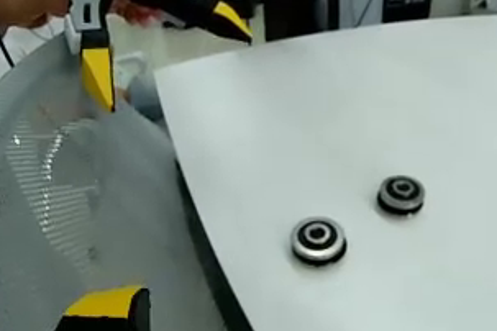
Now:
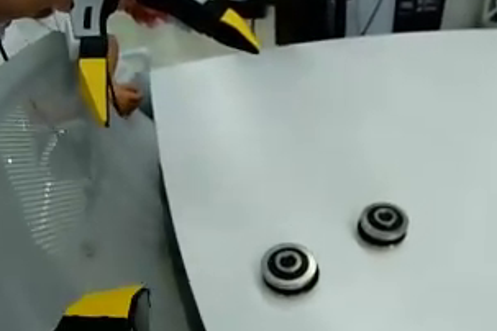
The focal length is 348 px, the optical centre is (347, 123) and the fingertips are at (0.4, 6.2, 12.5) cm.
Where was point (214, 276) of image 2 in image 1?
[242, 253]
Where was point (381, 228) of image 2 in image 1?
[400, 198]
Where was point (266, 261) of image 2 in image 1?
[295, 234]
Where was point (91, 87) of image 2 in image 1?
[95, 75]
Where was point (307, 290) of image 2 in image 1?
[336, 261]
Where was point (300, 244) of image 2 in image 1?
[327, 217]
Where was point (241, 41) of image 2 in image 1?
[238, 33]
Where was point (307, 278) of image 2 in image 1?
[336, 248]
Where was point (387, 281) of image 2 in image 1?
[408, 251]
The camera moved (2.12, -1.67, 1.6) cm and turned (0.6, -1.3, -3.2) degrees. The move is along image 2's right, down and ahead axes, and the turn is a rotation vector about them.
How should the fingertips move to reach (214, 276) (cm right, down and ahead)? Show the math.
In image 1: (242, 253)
Lens distortion: too large to triangulate
Depth ≈ 24.0 cm
Right of the camera ≈ -10.4 cm
Down from the camera ≈ 12.0 cm
From the fingertips = (right, down, depth) − fingertips = (-10.4, 12.0, 24.0) − (0.4, 6.2, 12.5) = (-10.8, 5.8, 11.5) cm
Would the fingertips close on that exact spot? no
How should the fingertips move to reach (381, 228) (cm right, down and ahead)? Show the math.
In image 1: (400, 198)
Lens distortion: small
With the camera's turn undone = (400, 198) rotated by (-0.6, 1.3, 3.2) degrees = (404, 205)
Shift in x = 404 − 381 = 23 px
Pixels from centre = 404 − 347 = 57 px
Depth = (focal length × move right − pixels from centre × move ahead) / shift = (348 × 2.12 − 57 × 1.6) / 23 = (737.76 − 91.2) / 23 = 646.56 / 23 = 28.1 cm
Right of the camera ≈ 2.9 cm
Down from the camera ≈ 8.8 cm
From the fingertips = (right, down, depth) − fingertips = (2.9, 8.8, 28.1) − (0.4, 6.2, 12.5) = (2.5, 2.6, 15.6) cm
Would the fingertips close on that exact spot? no
